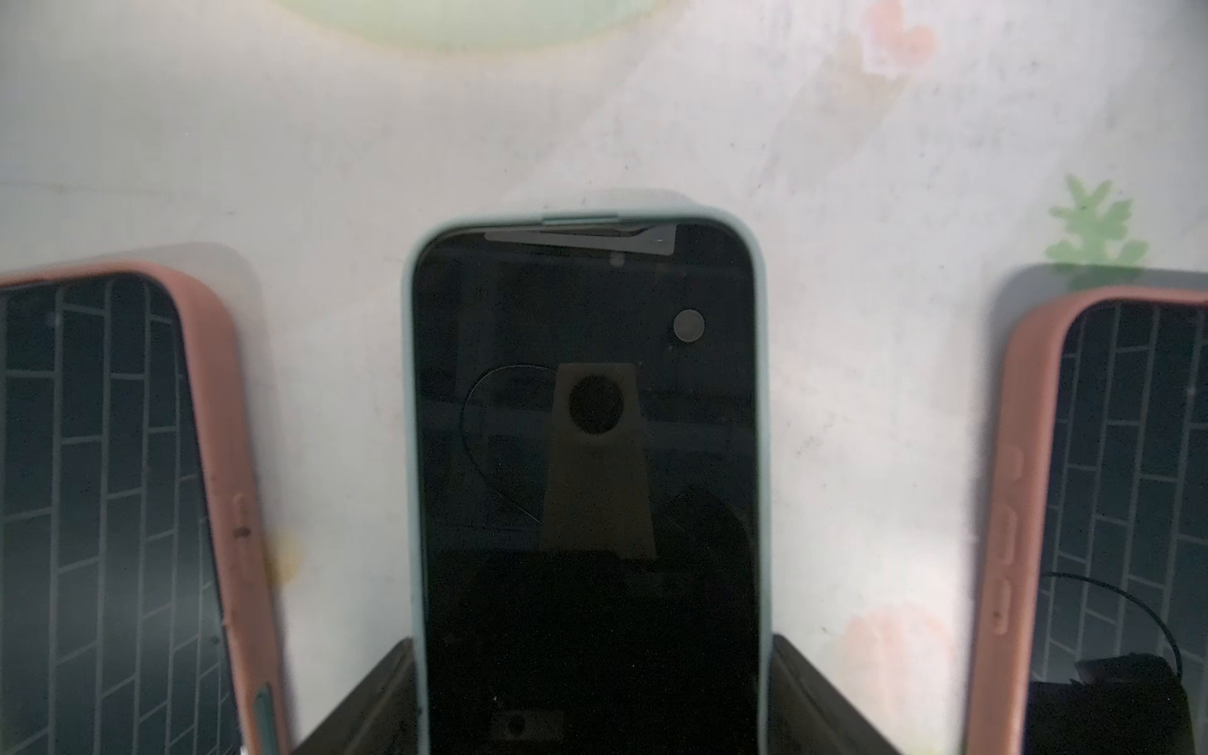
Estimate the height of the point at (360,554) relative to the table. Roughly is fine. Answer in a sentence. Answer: It's 0 mm up.
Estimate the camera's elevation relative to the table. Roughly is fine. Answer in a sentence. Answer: It's 93 mm up.
